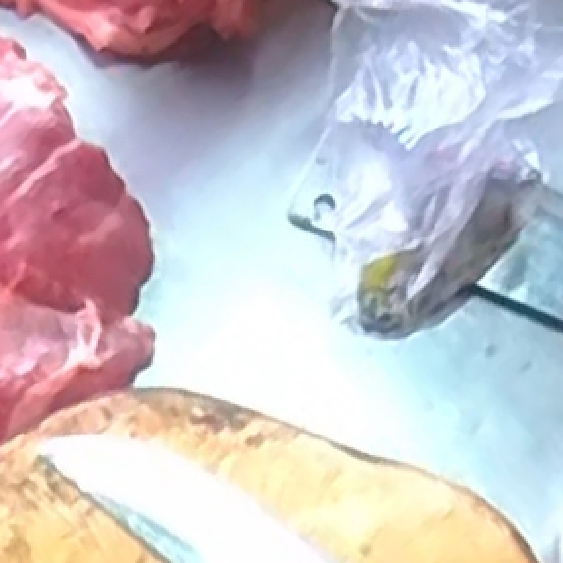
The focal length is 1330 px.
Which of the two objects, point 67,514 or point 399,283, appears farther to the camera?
point 399,283

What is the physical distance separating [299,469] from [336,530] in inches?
1.22

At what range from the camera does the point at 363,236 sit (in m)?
0.752

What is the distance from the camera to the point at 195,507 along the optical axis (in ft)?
1.897

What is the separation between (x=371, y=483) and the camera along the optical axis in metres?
0.593

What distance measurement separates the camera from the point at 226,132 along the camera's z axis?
0.812 m

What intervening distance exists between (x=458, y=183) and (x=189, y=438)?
0.215 metres

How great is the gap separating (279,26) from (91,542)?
39.5cm

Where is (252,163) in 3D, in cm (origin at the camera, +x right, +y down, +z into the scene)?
(-1.7, -7.0, 79.7)

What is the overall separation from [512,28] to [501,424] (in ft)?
0.713

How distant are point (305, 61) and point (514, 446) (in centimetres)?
26.8

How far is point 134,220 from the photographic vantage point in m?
0.742

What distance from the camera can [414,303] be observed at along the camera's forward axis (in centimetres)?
73.9

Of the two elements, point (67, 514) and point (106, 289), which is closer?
point (67, 514)

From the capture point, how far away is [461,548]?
0.580 meters

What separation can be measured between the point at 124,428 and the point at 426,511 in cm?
13.5

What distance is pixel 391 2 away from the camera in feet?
2.276

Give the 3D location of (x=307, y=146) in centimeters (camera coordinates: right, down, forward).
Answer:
(1.5, -8.2, 80.7)

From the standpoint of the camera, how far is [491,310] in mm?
754

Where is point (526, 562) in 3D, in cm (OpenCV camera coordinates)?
(10.1, 11.6, 57.5)
